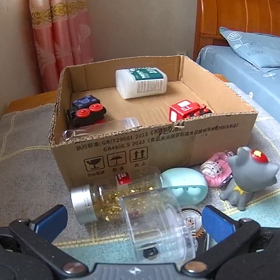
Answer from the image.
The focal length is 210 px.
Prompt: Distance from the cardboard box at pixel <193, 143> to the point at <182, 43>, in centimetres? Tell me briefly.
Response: Around 136.4 cm.

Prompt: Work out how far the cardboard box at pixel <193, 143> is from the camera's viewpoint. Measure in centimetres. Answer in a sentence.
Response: It's 23.5 cm away.

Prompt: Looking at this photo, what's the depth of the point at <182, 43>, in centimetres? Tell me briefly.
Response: Maybe 137.0 cm.

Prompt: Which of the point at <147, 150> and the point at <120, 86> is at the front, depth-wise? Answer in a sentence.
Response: I'd say the point at <147, 150>.

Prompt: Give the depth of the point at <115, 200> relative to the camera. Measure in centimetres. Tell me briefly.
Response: Somewhere near 19.2 cm.

